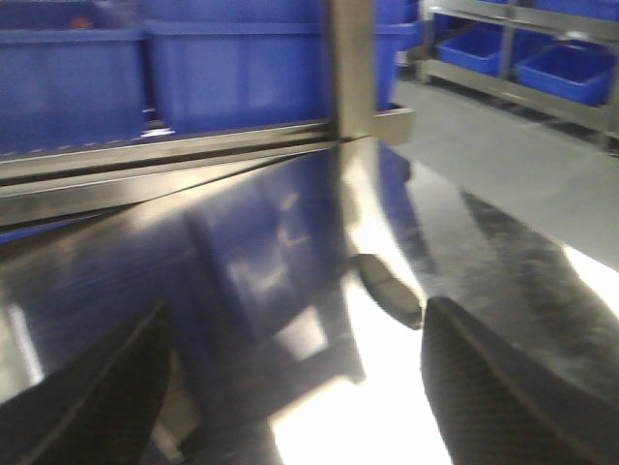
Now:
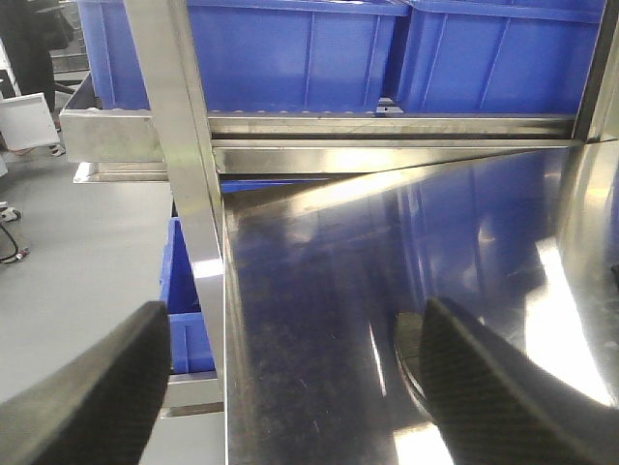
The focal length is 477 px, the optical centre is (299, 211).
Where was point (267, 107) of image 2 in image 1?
[19, 147]
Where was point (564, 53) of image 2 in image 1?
[308, 63]
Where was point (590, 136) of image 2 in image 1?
[344, 135]
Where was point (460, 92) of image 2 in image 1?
[223, 109]
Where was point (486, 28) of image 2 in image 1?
[226, 46]
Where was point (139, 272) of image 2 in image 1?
out of view
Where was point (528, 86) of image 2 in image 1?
[285, 96]
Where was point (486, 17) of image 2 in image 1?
[227, 36]
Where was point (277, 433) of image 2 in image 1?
out of view
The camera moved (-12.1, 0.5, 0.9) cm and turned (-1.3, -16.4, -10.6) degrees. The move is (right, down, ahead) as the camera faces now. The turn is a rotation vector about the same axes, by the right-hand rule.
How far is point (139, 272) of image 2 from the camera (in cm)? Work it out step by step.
In image 1: out of view, so can't triangulate
Depth by eye ≈ 187.9 cm
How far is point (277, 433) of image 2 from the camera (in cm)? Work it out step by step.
In image 1: out of view, so can't triangulate
Depth by eye ≈ 35.2 cm
